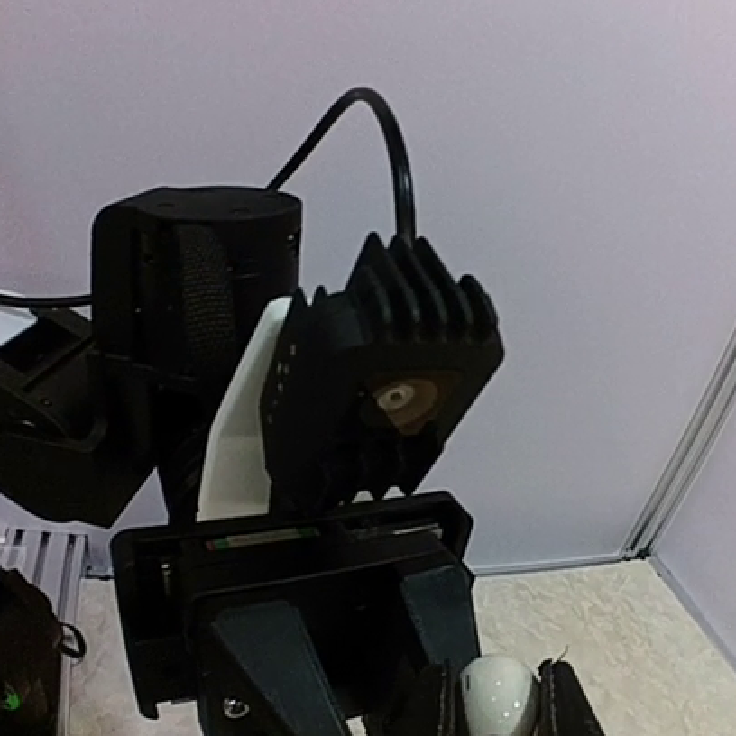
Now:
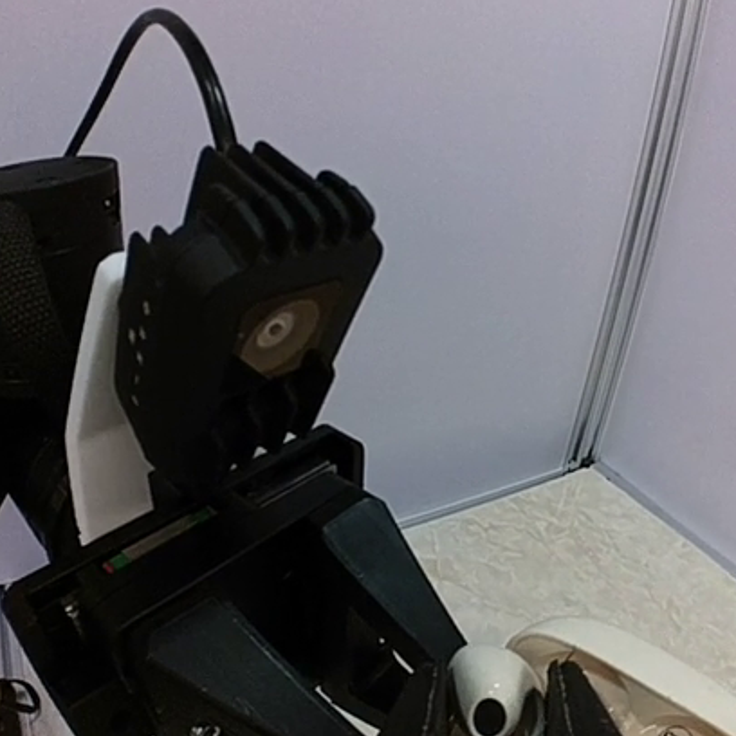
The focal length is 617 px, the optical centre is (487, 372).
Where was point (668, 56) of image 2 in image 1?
out of view
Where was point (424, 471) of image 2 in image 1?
[491, 530]
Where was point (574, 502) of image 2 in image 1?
[621, 590]
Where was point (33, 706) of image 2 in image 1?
[78, 651]
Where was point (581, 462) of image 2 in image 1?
[638, 553]
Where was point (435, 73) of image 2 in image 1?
[584, 170]
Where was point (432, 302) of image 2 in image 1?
[536, 380]
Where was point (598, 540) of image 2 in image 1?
[635, 631]
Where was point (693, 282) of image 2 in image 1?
out of view
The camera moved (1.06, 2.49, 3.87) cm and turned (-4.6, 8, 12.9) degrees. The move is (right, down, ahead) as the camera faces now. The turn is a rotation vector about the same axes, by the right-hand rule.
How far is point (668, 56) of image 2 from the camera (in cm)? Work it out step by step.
Match in image 1: out of view, so can't triangulate
Depth ≈ 63.5 cm
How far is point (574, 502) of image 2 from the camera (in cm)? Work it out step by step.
Match in image 1: (621, 590)
Lens distortion: too large to triangulate
Depth ≈ 73.8 cm
